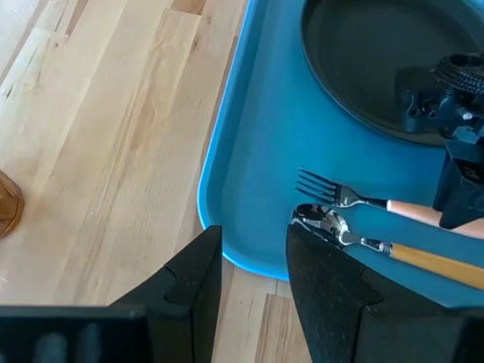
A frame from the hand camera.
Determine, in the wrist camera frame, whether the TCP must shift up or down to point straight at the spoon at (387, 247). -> down
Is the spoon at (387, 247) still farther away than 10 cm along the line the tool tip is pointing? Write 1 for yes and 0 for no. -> 1
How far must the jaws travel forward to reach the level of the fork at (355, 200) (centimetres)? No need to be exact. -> 20
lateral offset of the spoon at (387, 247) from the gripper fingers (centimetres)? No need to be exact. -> right: 14
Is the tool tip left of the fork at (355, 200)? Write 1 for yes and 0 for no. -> 1
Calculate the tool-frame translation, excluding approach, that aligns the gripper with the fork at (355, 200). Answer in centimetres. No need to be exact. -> right: 11, then down: 7
